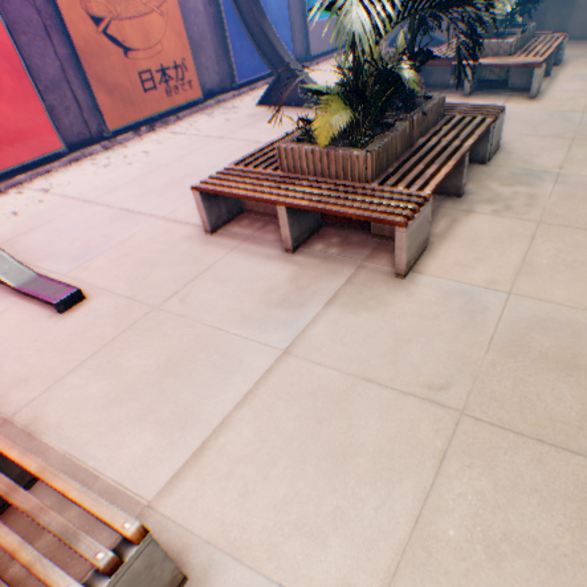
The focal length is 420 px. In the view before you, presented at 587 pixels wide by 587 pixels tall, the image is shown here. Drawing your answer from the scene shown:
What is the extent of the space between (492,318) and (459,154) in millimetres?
2351

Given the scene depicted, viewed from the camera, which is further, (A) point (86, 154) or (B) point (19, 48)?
(A) point (86, 154)

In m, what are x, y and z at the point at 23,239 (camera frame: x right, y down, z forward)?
(-3.48, -0.66, 6.09)

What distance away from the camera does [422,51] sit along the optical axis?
552 centimetres

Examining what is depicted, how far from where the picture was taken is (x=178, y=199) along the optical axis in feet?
21.5

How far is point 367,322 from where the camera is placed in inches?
146

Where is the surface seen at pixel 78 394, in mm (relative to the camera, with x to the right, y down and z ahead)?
(-1680, 822, 3525)

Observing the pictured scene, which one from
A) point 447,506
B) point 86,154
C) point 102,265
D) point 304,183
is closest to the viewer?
point 447,506

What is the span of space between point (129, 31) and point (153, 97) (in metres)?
1.13

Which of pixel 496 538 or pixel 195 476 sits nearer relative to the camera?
pixel 496 538

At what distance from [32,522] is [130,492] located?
0.58 metres

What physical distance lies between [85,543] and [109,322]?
8.77ft

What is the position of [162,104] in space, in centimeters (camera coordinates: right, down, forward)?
(-267, -392, 976)

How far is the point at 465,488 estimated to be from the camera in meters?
2.34

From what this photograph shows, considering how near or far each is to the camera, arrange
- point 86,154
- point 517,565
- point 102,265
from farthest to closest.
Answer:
point 86,154, point 102,265, point 517,565

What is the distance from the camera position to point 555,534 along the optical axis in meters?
2.04

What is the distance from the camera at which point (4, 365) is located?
3972 millimetres

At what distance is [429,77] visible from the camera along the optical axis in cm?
1001

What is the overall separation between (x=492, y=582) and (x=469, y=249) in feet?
10.7

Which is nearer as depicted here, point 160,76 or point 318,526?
point 318,526

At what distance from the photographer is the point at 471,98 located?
359 inches

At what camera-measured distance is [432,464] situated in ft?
8.20

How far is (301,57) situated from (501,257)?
11.6m
